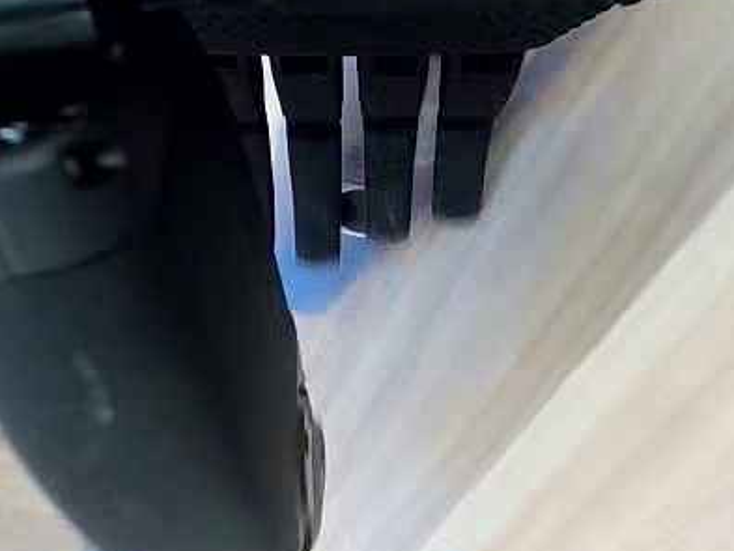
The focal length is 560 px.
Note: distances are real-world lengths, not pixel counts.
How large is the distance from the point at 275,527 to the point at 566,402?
6.3cm

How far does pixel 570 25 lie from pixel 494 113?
0.034 metres

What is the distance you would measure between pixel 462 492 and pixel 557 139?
0.260ft

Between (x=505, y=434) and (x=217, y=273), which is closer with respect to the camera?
(x=217, y=273)

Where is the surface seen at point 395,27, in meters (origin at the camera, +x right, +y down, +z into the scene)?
(0.004, -0.036, 0.079)

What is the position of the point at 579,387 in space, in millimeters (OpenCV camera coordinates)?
(40, 21, 110)

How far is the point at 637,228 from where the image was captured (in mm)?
100

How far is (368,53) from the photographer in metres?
0.088

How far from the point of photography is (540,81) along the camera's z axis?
11.7 centimetres

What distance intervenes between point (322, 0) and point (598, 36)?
7.0cm

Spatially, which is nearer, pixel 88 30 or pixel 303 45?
pixel 88 30

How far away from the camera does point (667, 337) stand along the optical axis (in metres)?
0.102

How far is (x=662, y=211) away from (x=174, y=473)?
0.085 m

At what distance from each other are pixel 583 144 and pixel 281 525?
0.085 m

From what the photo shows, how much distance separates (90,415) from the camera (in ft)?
0.182

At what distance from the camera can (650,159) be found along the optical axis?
98mm

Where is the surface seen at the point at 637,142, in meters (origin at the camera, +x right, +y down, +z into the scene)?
(0.049, -0.024, 0.100)

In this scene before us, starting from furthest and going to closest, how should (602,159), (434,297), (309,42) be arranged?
(434,297) → (602,159) → (309,42)

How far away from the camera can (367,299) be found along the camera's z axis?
0.538 feet

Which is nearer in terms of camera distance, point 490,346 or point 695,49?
point 695,49

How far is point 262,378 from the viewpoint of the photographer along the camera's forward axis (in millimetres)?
67

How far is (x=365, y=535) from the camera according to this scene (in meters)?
0.161

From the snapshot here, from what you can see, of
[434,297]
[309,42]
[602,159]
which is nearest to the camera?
[309,42]
